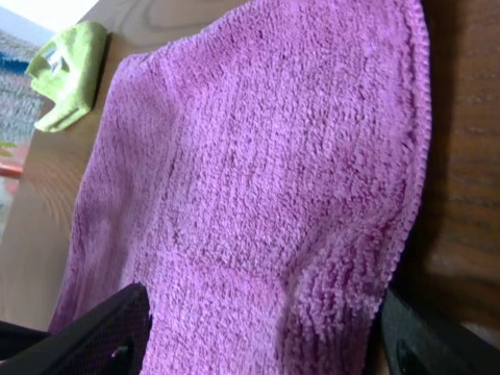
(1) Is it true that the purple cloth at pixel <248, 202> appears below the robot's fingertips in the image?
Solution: no
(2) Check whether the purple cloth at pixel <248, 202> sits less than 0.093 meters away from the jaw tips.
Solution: yes
